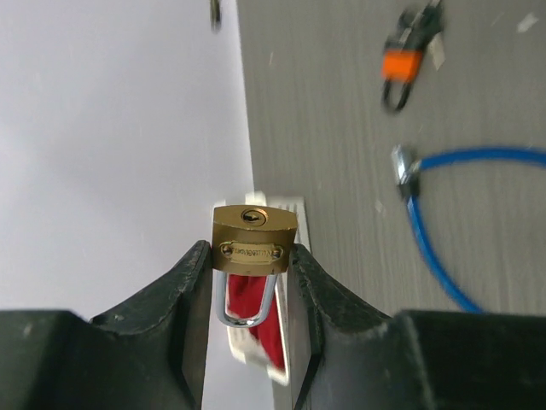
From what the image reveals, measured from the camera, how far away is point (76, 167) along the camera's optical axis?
2.039 ft

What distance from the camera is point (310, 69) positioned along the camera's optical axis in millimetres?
588

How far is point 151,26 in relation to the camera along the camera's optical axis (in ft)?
2.287

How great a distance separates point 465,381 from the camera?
0.104 ft

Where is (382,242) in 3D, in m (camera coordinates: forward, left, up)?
(0.495, -0.144, -0.049)

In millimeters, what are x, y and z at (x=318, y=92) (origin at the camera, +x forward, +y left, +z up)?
(577, -70, 174)

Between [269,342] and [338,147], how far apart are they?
321 mm

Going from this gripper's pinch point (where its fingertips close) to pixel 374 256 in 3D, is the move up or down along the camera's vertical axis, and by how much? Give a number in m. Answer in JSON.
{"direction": "down", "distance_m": 0.051}

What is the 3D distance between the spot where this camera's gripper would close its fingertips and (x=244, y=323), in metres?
0.060

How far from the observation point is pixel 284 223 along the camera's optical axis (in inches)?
5.10

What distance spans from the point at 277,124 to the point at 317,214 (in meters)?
0.190

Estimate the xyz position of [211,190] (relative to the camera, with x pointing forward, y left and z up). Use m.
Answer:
(0.751, 0.128, 0.029)

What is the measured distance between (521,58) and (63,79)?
0.651m

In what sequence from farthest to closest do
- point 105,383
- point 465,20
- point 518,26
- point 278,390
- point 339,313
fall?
point 278,390 → point 465,20 → point 518,26 → point 339,313 → point 105,383

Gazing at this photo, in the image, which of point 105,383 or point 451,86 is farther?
point 451,86

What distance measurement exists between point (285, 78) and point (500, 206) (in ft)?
1.334

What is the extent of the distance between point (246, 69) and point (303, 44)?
193 mm

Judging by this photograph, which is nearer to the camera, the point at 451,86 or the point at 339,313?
the point at 339,313

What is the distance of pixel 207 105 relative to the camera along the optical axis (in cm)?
75.2

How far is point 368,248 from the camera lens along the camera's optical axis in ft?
1.691

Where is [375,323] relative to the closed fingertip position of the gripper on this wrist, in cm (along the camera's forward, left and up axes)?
(-7.7, -3.1, -0.4)

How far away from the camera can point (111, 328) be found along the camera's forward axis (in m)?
0.065

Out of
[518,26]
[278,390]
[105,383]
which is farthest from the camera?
[278,390]

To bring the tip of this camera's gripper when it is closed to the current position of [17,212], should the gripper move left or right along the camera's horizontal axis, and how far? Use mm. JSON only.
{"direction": "left", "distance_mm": 406}

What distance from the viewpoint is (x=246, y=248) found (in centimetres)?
13.0

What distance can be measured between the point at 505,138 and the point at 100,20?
2.178ft

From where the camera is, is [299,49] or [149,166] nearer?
[299,49]
